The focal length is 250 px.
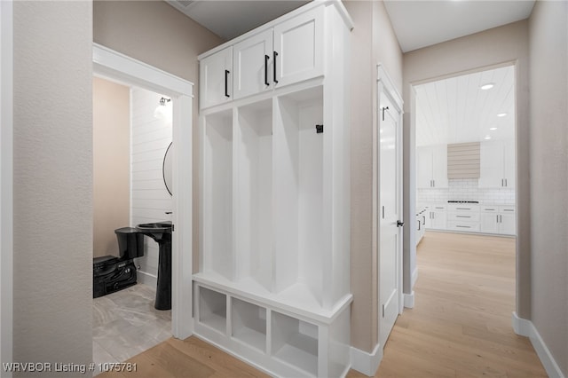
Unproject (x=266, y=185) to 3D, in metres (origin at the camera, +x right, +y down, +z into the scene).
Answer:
(-0.15, -0.03, 2.20)

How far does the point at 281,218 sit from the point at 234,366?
1.12 meters

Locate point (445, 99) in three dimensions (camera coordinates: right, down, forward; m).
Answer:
(2.53, -1.39, 3.95)

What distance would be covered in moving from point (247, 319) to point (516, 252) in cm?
246

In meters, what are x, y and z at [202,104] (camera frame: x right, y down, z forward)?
(-0.72, -0.75, 2.25)

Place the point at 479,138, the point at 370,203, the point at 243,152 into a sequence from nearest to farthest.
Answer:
the point at 370,203 → the point at 243,152 → the point at 479,138

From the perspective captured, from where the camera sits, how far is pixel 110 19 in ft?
5.56

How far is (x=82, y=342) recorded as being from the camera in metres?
0.82

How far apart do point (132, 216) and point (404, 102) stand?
3863 mm

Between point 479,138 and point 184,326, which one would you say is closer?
point 184,326

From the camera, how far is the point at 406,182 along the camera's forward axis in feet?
9.01

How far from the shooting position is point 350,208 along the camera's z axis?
1.83 meters

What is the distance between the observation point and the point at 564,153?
1504mm

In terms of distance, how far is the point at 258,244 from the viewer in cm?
221

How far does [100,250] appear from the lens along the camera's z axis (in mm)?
3359

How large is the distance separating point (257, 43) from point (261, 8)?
1.33 feet

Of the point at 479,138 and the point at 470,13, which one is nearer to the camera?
the point at 470,13

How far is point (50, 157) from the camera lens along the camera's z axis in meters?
0.75

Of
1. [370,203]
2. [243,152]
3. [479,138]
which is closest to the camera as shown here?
[370,203]

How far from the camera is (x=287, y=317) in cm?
192

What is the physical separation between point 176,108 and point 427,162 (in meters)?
8.31

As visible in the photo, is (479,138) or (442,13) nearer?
(442,13)

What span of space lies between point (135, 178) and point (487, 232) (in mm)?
8609
